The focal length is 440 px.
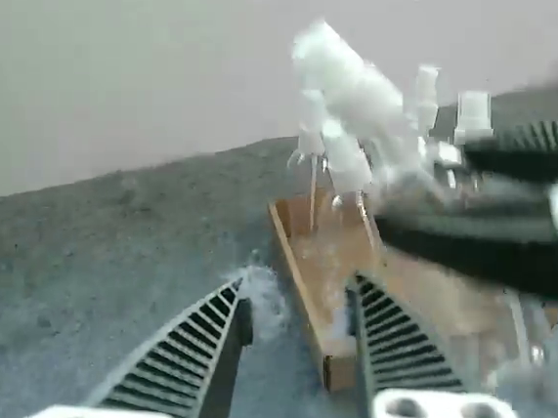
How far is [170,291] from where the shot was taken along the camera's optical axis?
0.344m

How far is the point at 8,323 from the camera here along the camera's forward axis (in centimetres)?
33.2

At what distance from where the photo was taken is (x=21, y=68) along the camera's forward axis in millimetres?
399

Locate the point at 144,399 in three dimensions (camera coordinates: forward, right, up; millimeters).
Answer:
(83, -25, -36)

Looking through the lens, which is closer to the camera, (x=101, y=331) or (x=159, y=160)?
(x=101, y=331)

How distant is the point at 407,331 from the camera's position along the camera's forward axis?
0.097m

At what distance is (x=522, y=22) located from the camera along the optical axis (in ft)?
1.686

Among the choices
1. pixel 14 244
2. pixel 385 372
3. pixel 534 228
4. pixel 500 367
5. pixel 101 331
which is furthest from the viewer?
pixel 14 244

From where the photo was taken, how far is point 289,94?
0.486 meters

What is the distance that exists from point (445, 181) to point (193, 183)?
0.338 metres

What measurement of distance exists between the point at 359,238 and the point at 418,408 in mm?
299

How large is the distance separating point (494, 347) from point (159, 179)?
344mm

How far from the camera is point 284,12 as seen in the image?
432mm

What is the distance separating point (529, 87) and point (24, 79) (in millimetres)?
579

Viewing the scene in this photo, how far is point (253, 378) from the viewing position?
28.1cm

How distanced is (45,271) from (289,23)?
0.322 meters

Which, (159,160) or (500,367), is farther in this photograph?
(159,160)

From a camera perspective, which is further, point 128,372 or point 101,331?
point 101,331

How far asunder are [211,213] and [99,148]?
14.9cm

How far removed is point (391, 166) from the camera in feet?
0.520

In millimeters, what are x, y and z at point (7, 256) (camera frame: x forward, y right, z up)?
(391, -241, -42)

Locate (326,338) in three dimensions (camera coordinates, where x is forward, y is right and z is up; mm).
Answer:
(253, 28, -74)

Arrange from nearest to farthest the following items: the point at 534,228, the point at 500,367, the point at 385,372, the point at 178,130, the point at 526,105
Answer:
the point at 385,372 < the point at 534,228 < the point at 500,367 < the point at 178,130 < the point at 526,105
